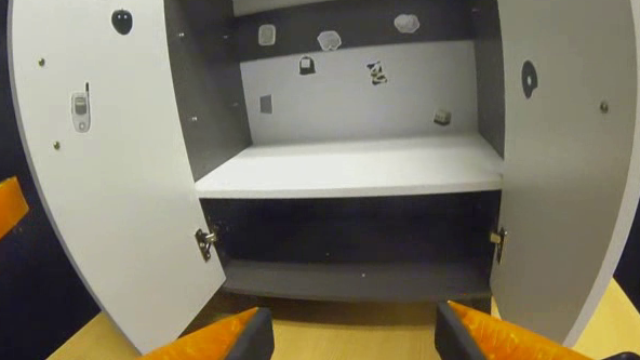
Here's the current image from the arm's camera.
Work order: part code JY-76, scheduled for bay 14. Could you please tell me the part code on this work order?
JY-76

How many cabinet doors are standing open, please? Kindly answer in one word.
Two

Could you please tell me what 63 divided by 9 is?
63 divided by 9 is 7.

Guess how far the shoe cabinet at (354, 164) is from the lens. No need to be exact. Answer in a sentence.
The shoe cabinet at (354, 164) sits about 56 cm away.

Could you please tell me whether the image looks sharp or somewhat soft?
Somewhat soft and grainy

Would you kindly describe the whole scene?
An open cabinet with white doors and a dark interior stands on a light wood-coloured surface. Small stickers or pictures, including a mobile phone, are stuck to the doors and the back panel. Orange and black gripper fingers show at the bottom edge of the view.

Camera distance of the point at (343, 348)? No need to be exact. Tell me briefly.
Looks like 54 cm.

